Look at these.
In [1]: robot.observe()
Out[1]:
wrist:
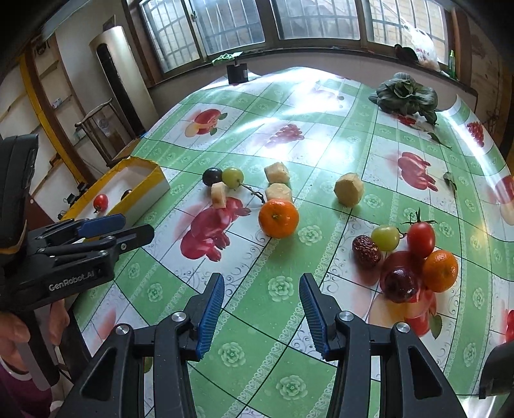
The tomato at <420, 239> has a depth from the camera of thirteen centimetres.
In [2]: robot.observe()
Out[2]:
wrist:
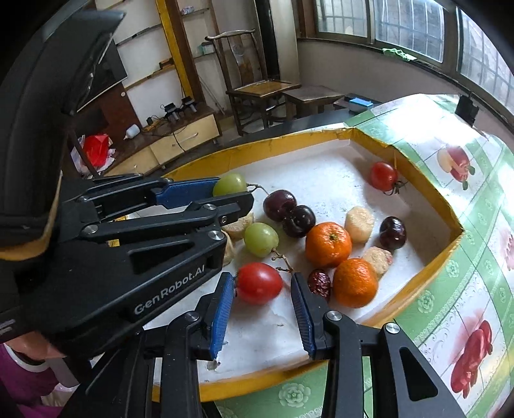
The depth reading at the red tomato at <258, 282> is eleven centimetres.
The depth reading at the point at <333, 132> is twenty-one centimetres.
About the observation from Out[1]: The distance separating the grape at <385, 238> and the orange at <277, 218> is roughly ten centimetres.
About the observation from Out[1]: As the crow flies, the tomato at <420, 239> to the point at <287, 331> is fourteen centimetres.
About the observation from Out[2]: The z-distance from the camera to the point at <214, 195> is fifteen centimetres.
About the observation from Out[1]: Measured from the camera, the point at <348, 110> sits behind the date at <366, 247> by twenty centimetres.
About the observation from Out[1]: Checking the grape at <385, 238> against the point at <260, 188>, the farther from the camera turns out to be the point at <260, 188>.
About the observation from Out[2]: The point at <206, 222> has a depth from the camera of nine centimetres.
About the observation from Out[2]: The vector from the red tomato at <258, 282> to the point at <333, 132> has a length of twenty centimetres.
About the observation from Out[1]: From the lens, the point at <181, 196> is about twenty-six centimetres away.
